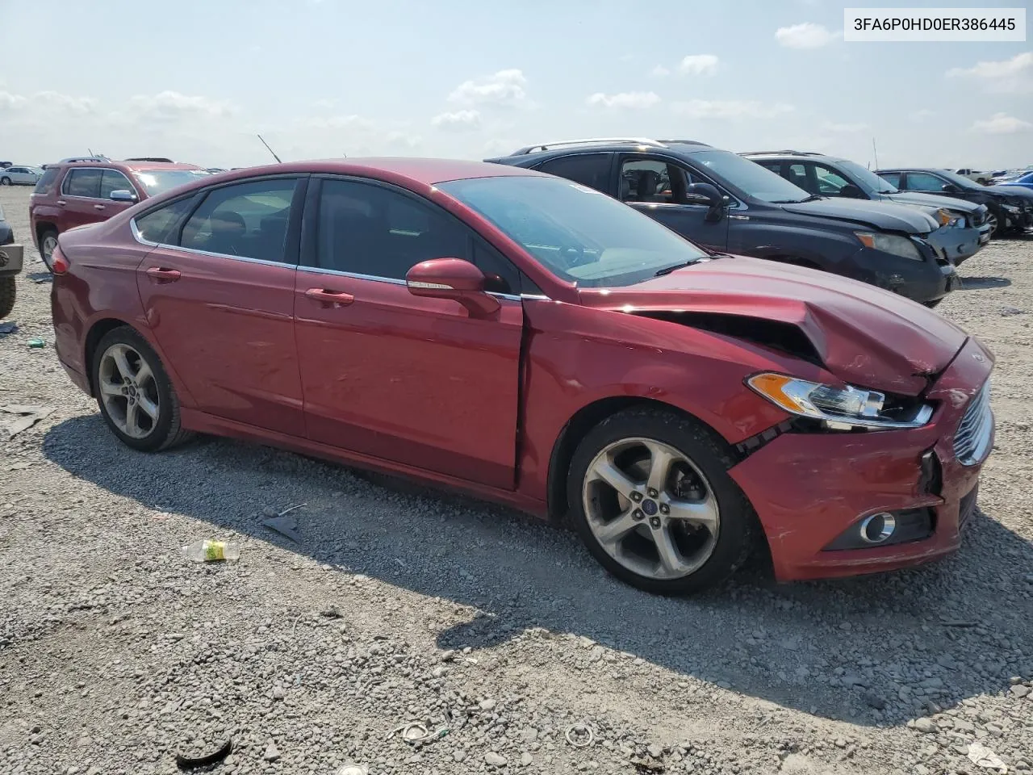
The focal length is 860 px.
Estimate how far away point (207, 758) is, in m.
2.43
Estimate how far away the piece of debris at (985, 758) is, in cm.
239.3
